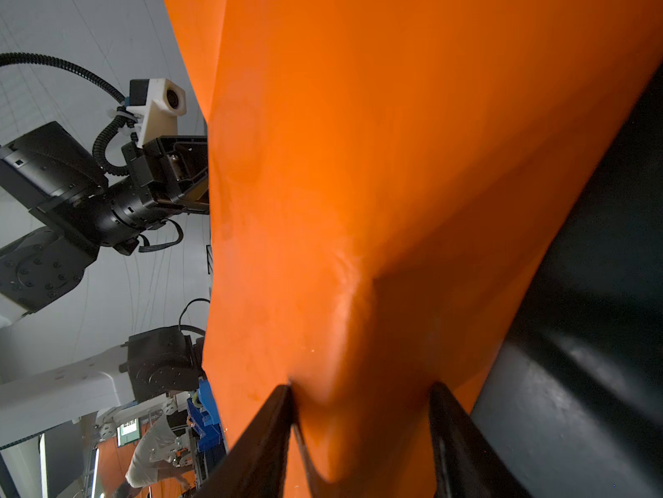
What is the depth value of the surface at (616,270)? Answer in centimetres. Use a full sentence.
The camera is separated from the surface at (616,270) by 7 cm.
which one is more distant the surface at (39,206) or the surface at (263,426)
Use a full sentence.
Checking the surface at (39,206) against the surface at (263,426), the farther from the camera turns out to be the surface at (39,206).
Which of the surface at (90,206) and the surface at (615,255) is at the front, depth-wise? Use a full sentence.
Between the surface at (615,255) and the surface at (90,206), the nearer to the camera turns out to be the surface at (615,255).
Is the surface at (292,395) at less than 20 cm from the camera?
yep
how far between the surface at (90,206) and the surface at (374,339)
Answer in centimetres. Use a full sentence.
The direct distance between the surface at (90,206) and the surface at (374,339) works out to 35 cm.
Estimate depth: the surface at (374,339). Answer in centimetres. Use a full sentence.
As far as I can tell, the surface at (374,339) is 7 cm from the camera.
